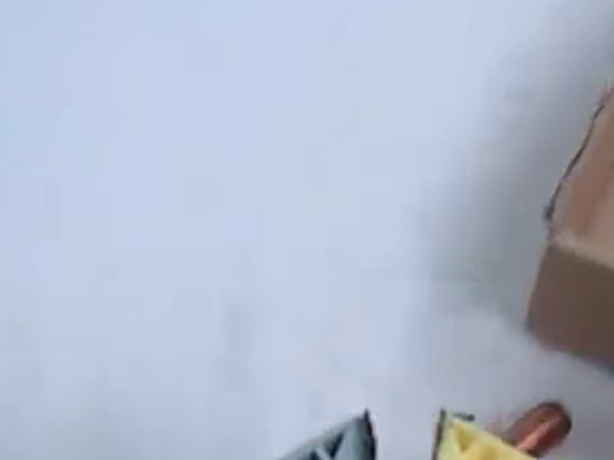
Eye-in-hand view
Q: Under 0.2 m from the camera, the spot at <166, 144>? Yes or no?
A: No.
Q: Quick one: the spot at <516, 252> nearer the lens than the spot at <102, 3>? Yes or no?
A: Yes.
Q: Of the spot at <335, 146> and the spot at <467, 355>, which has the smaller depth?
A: spot at <467, 355>
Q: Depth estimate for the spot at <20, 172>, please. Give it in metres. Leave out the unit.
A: 0.269
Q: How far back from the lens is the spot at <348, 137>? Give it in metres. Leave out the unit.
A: 0.274
